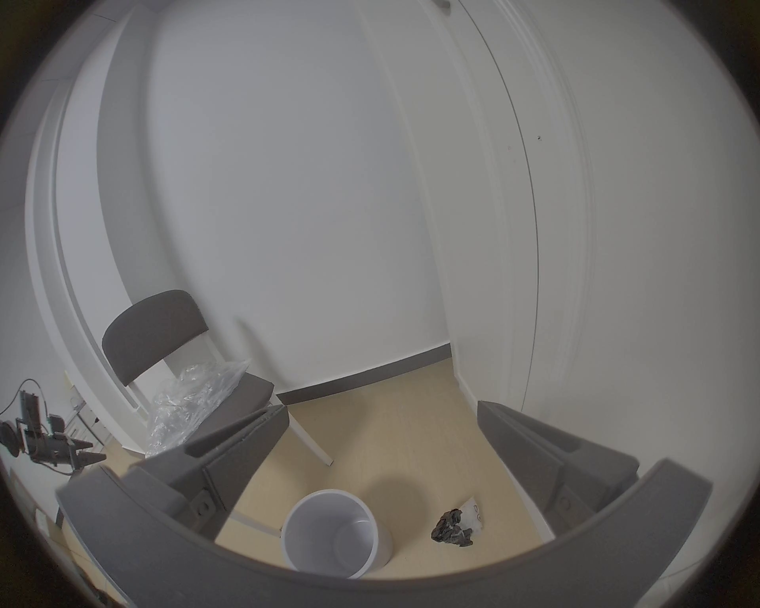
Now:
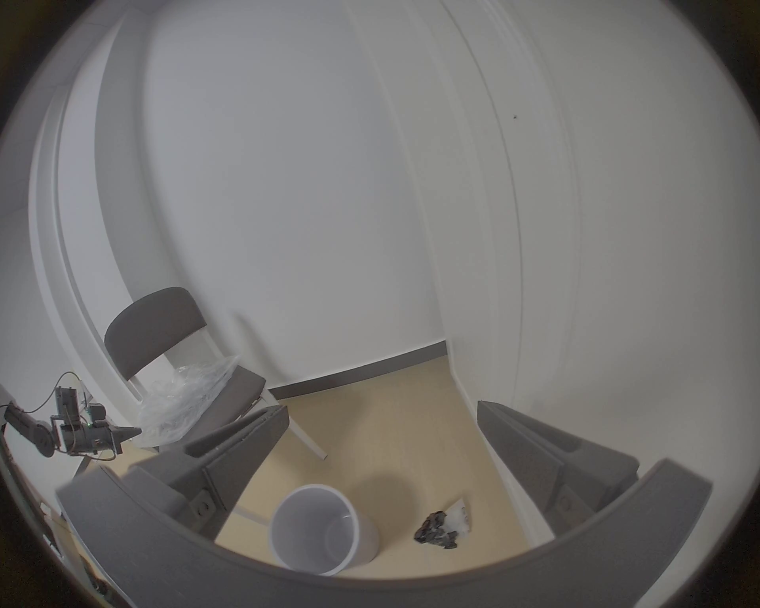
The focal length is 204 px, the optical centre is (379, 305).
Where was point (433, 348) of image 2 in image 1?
[437, 351]
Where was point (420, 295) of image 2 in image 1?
[424, 299]
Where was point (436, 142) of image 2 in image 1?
[453, 152]
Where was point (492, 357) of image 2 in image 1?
[504, 355]
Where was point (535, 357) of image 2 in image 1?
[549, 350]
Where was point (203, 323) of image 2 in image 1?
[205, 328]
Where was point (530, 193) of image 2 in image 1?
[547, 203]
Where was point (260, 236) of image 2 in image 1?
[266, 240]
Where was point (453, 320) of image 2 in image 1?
[460, 322]
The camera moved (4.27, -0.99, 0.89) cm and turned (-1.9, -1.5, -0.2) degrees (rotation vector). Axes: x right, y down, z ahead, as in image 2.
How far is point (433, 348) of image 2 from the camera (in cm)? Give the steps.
In image 1: (437, 351)
Lens distortion: small
With the camera's turn undone = (437, 351) rotated by (1.9, 1.5, 0.2) degrees = (442, 344)
Parallax in x = 442 - 433 = 9 px, too small to triangulate
Depth ≈ 97.3 cm
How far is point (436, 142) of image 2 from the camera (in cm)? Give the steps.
In image 1: (453, 152)
Lens distortion: too large to triangulate
Depth ≈ 26.3 cm
